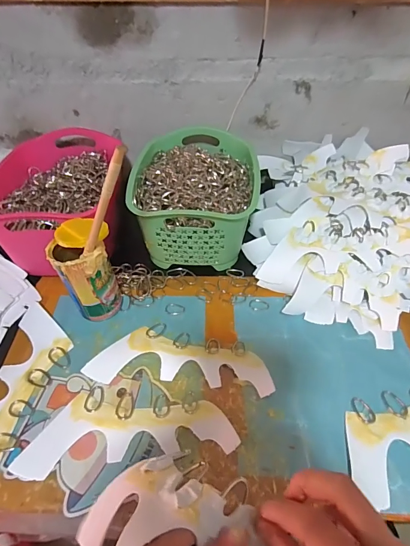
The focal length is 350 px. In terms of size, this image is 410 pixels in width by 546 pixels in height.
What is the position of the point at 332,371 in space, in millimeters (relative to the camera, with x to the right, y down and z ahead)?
(163, 126, 450)

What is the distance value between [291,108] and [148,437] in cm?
60.0

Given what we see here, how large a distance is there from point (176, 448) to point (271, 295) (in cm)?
25.6

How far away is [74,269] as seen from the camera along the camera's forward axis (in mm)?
421

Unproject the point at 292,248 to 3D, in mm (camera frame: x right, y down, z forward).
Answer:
(132, -38, 530)

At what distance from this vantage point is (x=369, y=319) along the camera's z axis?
50.2 cm

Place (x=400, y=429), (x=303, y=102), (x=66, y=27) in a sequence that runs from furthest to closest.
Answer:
(x=303, y=102) > (x=66, y=27) > (x=400, y=429)

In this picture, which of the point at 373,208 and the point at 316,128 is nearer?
the point at 373,208

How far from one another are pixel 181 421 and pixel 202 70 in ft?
1.848

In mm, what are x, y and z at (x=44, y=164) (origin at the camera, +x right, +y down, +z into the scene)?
(-297, -200, 648)

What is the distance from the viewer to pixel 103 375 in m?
0.443

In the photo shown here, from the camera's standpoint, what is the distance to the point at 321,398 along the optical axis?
0.425 meters

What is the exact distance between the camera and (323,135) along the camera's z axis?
684 mm

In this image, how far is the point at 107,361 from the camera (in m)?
0.454

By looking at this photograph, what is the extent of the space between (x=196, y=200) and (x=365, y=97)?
1.274 ft

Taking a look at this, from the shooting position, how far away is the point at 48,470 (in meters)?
0.369

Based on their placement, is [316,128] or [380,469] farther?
[316,128]

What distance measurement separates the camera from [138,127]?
0.682 meters

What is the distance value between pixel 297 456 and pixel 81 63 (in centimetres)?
67.9

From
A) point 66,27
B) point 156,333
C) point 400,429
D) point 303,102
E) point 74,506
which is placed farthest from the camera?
point 303,102

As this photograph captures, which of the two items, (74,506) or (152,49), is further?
(152,49)

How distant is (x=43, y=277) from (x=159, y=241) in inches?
8.04

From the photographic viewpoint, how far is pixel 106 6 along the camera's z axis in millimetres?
543
